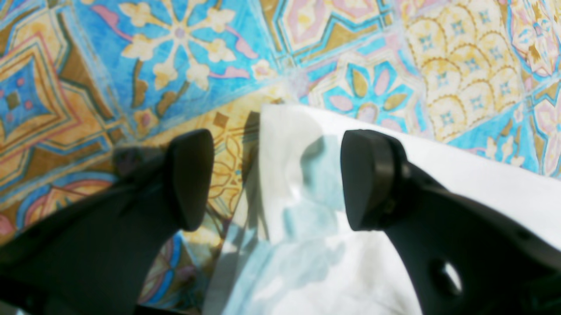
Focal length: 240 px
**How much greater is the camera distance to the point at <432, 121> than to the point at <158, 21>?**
About 0.040 meters further away.

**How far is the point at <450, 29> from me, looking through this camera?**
It's about 0.162 meters away.

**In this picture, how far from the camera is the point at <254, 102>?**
Roughly 0.137 meters.

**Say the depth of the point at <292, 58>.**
The point at <292, 58> sits about 0.139 meters away.

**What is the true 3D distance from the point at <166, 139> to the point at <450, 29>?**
Approximately 0.197 meters.

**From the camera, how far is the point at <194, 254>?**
I'd estimate 0.135 meters.

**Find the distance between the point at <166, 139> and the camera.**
Looks like 0.129 meters.

